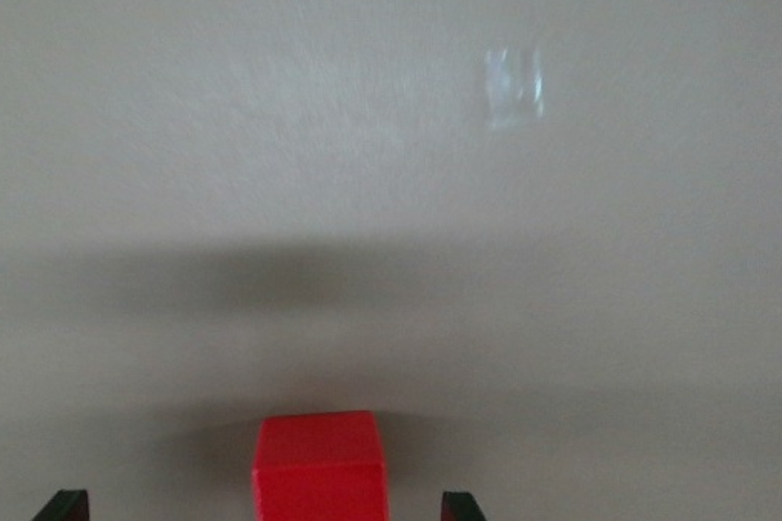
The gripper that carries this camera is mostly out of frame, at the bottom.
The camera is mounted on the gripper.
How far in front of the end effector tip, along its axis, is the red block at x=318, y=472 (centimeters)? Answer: 5.1
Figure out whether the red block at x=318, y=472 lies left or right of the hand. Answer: right
